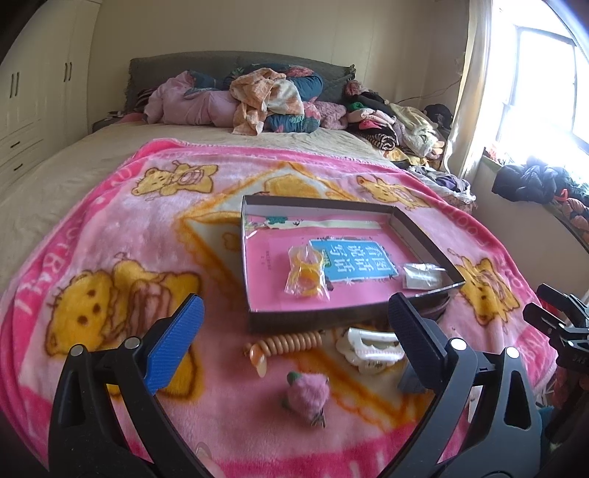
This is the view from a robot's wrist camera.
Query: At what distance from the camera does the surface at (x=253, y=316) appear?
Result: Around 181 millimeters.
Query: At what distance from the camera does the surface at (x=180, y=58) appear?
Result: Around 1381 millimeters.
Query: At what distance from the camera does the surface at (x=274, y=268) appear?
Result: Around 282 millimeters.
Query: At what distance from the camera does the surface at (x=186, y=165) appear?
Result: Around 528 millimeters.
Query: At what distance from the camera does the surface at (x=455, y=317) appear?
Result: Around 246 millimeters.
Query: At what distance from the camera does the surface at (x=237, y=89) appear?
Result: Around 1032 millimeters.
